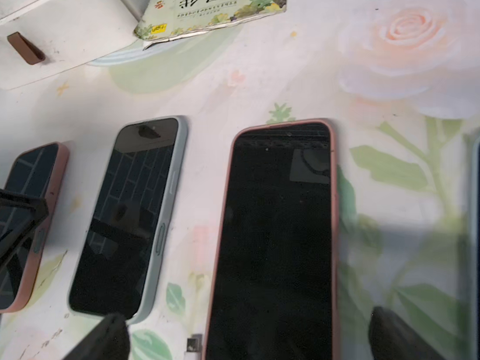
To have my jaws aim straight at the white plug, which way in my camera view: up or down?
Down.
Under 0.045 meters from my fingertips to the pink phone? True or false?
False.
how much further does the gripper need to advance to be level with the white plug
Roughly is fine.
Around 0.05 meters.
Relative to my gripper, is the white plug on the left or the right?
Left.
